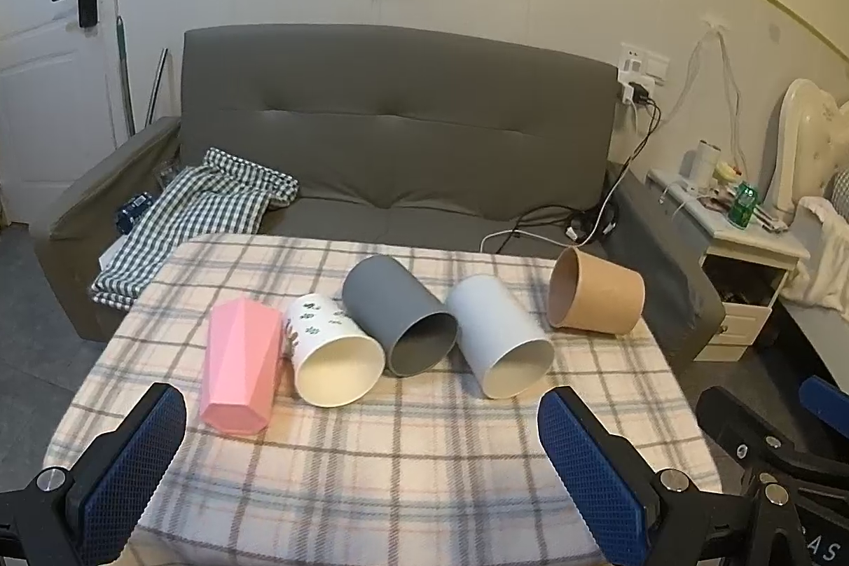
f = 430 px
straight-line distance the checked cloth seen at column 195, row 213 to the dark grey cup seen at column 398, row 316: 0.690 m
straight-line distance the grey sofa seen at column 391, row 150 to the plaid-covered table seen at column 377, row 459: 0.861 m
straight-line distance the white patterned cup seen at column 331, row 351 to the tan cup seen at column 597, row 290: 0.266 m
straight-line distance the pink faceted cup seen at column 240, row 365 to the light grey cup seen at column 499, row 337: 0.200 m
